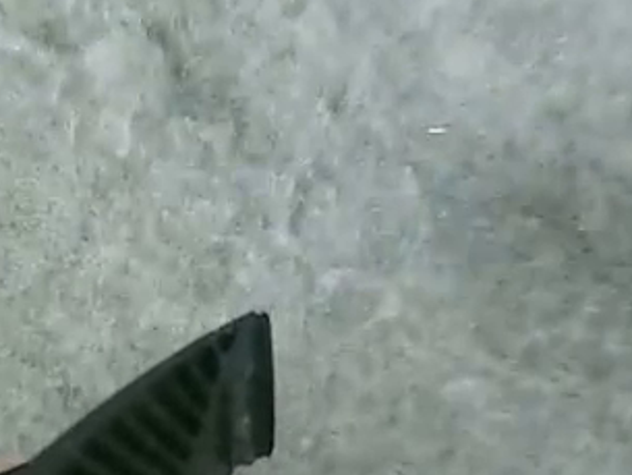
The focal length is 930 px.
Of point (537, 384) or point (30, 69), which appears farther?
point (537, 384)

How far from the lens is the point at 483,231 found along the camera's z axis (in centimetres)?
22.3

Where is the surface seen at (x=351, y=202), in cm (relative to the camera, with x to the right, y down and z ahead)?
(0.8, -0.8, 21.8)

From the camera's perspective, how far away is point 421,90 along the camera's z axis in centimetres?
21.3

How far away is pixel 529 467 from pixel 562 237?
0.061m

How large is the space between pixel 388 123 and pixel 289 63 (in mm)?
27

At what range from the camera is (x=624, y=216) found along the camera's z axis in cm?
22.4

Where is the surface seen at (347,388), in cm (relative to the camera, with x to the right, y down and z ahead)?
(0.8, 3.7, 23.1)

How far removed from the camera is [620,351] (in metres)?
0.233

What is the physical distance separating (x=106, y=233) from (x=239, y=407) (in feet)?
0.375

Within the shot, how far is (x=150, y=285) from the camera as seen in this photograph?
220 millimetres

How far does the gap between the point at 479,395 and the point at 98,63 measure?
0.397 feet

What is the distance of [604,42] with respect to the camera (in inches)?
8.37

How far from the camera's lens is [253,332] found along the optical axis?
0.382 ft

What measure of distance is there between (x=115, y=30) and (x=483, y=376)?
0.395 feet

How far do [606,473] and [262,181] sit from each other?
117mm

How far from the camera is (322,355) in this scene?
22.8cm

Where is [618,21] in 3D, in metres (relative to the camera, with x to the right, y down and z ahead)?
(0.070, -0.050, 0.211)

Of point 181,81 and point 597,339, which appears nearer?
point 181,81

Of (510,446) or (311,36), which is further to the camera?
(510,446)

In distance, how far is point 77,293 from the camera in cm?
22.1
